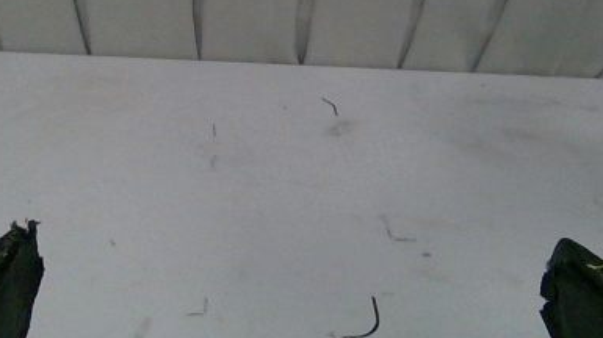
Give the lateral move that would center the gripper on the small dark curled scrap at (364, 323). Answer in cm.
7.8 centimeters right to line up with the small dark curled scrap at (364, 323).
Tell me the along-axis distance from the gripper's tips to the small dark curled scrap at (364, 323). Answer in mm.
Around 199 millimeters forward.
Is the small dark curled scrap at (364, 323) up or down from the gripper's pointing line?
To aim directly at the small dark curled scrap at (364, 323), the end effector must shift, in its own frame, down.
